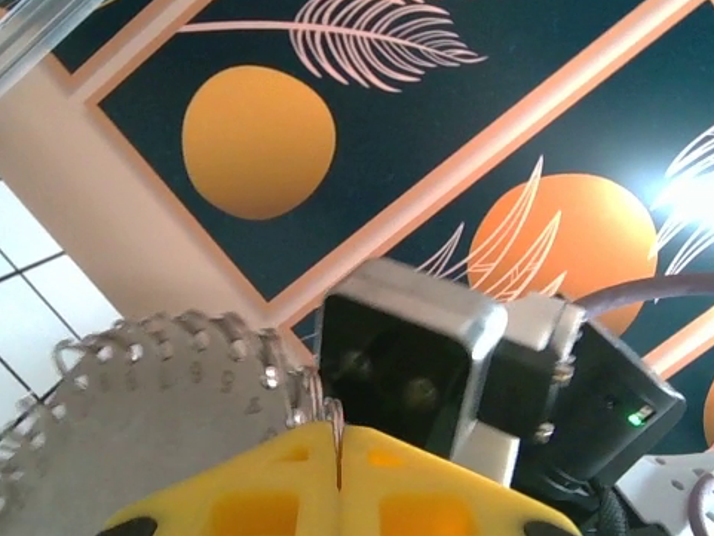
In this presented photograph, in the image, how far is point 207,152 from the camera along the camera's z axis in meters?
0.677

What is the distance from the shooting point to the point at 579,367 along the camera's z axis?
0.215 metres

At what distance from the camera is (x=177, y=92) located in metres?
0.660

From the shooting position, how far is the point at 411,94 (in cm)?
67.1

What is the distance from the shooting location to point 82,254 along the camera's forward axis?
2.284 ft

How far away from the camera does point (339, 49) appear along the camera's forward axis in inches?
25.85

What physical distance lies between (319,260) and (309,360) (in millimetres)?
128

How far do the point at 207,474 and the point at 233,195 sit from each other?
63.9cm

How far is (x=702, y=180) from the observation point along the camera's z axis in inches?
27.76

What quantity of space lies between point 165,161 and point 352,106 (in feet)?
0.751

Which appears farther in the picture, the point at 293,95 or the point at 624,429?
the point at 293,95

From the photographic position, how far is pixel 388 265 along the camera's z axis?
0.161m

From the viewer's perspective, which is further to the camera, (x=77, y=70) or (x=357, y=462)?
(x=77, y=70)

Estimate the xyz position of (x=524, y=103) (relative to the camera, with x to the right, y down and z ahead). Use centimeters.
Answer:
(19.3, -19.0, 67.7)

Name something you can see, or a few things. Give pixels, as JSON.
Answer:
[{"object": "keyring", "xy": [138, 447]}]

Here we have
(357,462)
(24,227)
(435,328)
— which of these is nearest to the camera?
(357,462)

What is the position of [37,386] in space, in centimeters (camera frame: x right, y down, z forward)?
(-24.8, 9.2, 44.6)

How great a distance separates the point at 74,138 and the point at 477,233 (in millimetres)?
490
